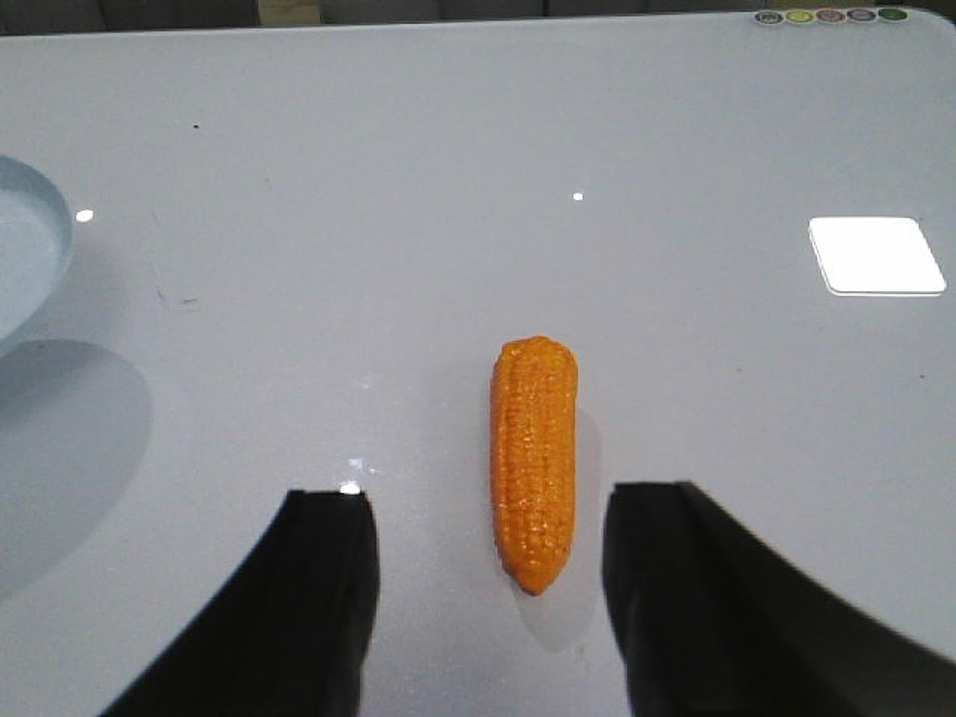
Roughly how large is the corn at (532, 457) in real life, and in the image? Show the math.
Physical size ≈ 13.2 cm
Endpoints: (530, 593), (535, 336)
Apparent size = √((535 - 530)² + (593 - 336)²) = 257 px
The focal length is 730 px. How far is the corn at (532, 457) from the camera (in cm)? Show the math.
Depth = focal length · physical size / apparent size = 730 · 13.2 / 257 = 37.5 cm
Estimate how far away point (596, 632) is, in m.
0.330
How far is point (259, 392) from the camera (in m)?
0.431
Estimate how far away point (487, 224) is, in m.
0.522
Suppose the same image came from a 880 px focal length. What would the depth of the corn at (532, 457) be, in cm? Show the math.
Depth = focal length · physical size / apparent size = 880 · 13.2 / 257 = 45.2 cm
